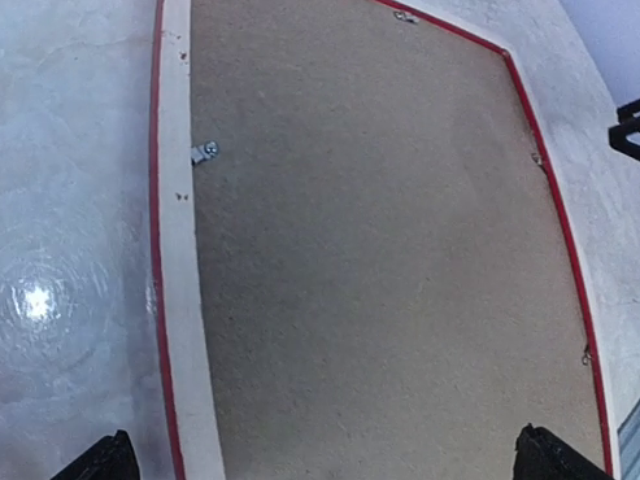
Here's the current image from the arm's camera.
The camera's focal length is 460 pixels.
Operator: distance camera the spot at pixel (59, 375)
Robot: ~15.4 centimetres
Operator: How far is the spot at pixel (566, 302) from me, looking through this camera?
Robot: ~32.8 centimetres
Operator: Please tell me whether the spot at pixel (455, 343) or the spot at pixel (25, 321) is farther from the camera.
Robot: The spot at pixel (455, 343)
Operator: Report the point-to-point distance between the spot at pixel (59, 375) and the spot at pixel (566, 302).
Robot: ~34.5 centimetres
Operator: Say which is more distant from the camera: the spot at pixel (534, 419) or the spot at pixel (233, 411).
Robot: The spot at pixel (534, 419)
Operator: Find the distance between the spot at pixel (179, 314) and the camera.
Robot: ~17.5 centimetres
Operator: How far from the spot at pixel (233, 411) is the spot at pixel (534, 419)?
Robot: ~20.8 centimetres
